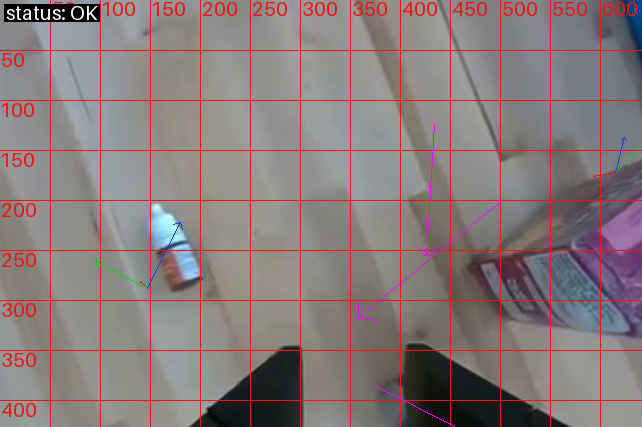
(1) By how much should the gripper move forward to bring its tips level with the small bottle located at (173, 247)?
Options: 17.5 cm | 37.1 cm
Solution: 17.5 cm
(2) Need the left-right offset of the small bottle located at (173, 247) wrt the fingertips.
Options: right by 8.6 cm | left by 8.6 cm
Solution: left by 8.6 cm
